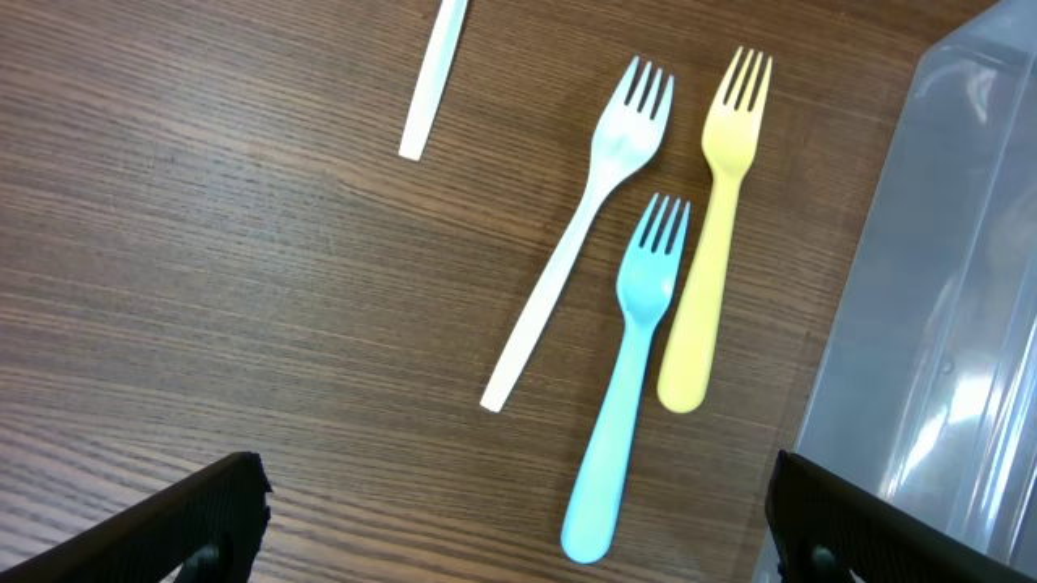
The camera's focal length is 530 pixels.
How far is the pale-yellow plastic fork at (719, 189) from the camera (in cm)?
24.2
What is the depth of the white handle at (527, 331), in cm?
22.7
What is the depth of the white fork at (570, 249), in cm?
23.2
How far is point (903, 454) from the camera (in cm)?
24.4
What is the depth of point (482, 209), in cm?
22.5
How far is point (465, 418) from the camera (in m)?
0.22
